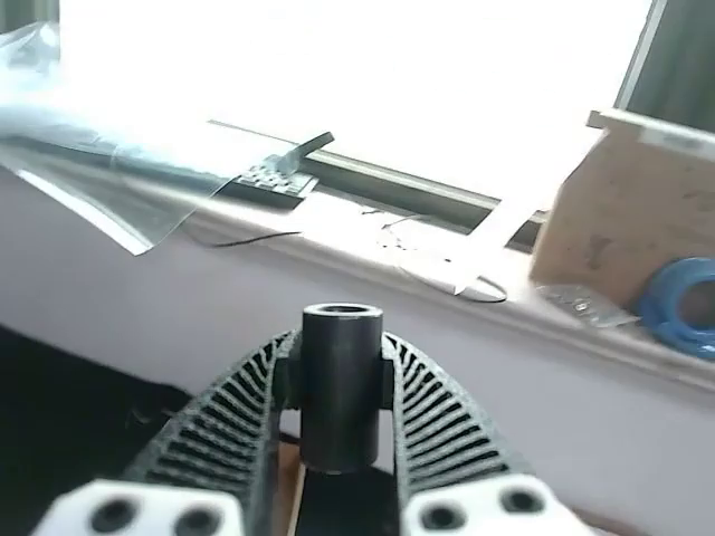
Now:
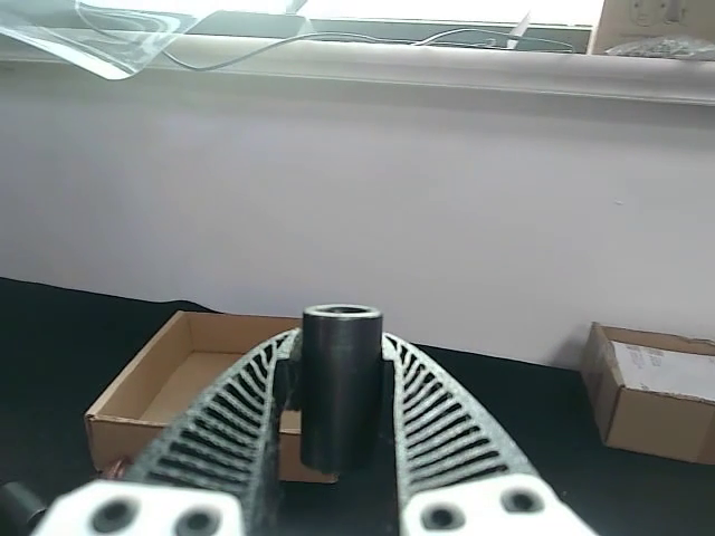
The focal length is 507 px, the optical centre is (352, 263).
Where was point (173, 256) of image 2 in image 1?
[169, 351]
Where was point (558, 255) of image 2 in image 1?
hidden
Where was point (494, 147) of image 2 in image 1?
[442, 338]
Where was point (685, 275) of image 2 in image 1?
[569, 465]
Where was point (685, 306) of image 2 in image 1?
[566, 487]
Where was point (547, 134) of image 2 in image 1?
[483, 340]
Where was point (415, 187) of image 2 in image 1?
hidden
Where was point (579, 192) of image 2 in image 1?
[500, 387]
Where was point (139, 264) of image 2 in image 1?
[138, 350]
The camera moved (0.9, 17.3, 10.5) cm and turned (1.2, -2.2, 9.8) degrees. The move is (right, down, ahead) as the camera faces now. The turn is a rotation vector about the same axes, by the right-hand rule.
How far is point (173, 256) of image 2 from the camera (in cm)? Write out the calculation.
In image 1: (169, 351)
Lens distortion: small
Corrected for the turn = (169, 351) rotated by (-1.2, 2.2, -9.8) degrees = (208, 389)
Disparity in y = 389 − 256 = 133 px
Pixels from centre = 389 − 263 = 126 px
Depth = (focal length × move down − pixels from centre × move ahead) / disparity = (507 × 17.3 − 126 × 10.5) / 133 = (8771.1 − 1323) / 133 = 7448.1 / 133 = 56.0 cm
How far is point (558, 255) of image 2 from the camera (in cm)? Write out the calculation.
In image 1: hidden, so can't triangulate
Estimated depth ≈ 45.0 cm
